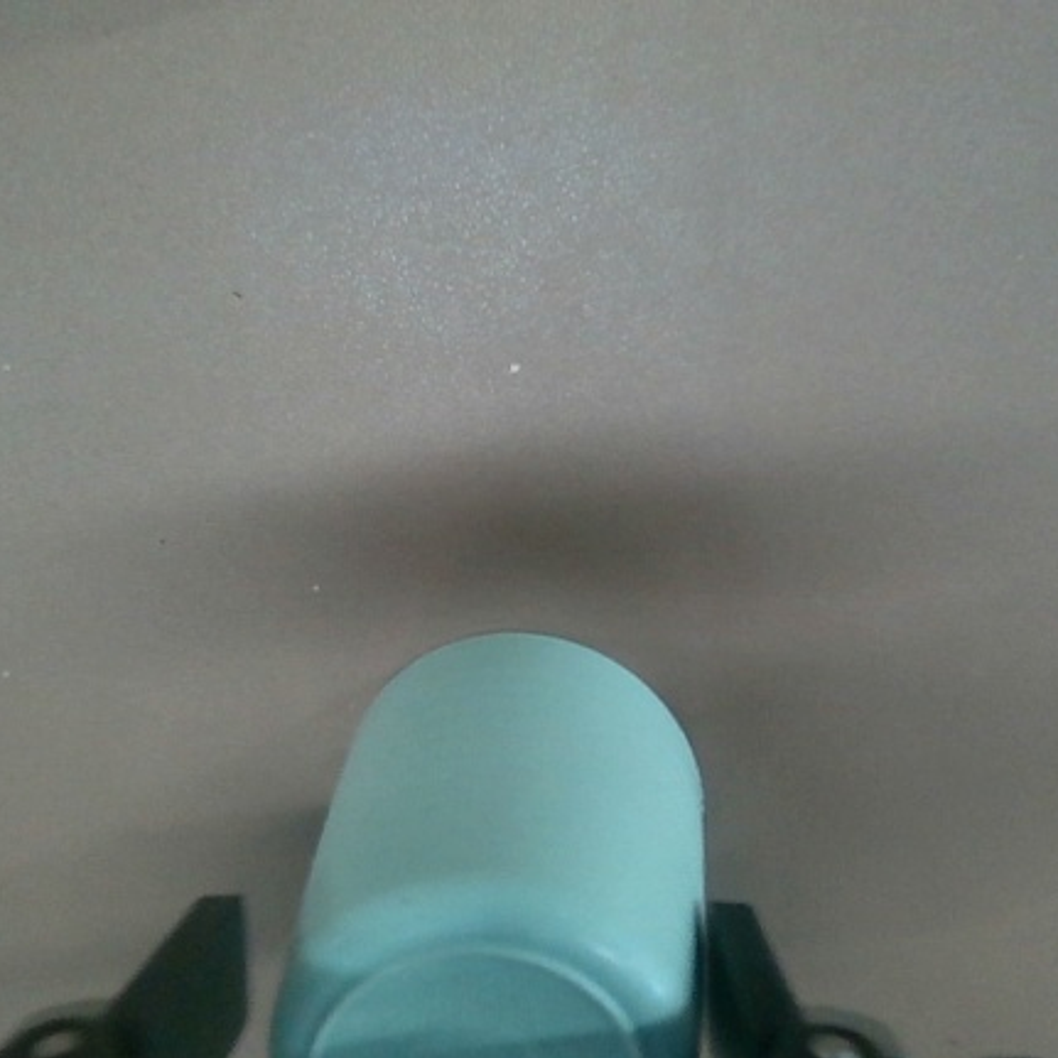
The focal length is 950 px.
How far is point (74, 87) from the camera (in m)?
0.17
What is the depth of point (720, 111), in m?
0.17
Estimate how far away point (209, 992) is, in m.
0.14
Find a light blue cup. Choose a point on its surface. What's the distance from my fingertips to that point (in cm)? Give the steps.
Where the fingertips would meet: pixel (483, 938), depth ≈ 16.4 cm
Light blue cup: pixel (487, 1012), depth ≈ 11.4 cm
Ahead = object depth - fingertip depth = 11.4 - 16.4 = -5.0 cm
Right of the fingertips ≈ 0.4 cm
Down from the fingertips ≈ -0.9 cm
Straight-line distance = √(ahead² + right² + down²) = √((-5.0)² + 0.4² + (-0.9)²) = 5.1 cm
